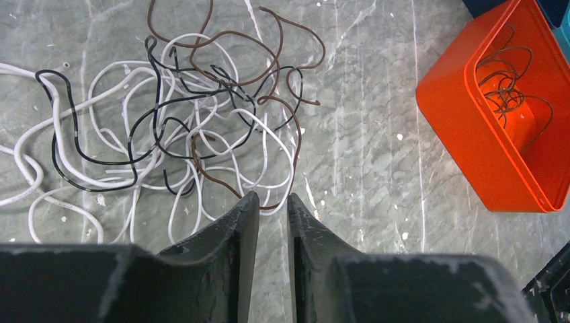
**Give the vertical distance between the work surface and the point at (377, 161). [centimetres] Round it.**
0 centimeters.

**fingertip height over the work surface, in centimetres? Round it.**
6 centimeters.

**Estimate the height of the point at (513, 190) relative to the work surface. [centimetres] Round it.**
4 centimeters.

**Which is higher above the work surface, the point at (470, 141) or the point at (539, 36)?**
The point at (539, 36).

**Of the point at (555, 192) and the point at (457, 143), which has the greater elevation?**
The point at (555, 192).

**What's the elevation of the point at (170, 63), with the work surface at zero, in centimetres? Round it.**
0 centimeters.

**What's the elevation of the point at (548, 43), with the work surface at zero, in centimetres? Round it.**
5 centimeters.

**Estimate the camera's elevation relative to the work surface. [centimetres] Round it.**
20 centimeters.

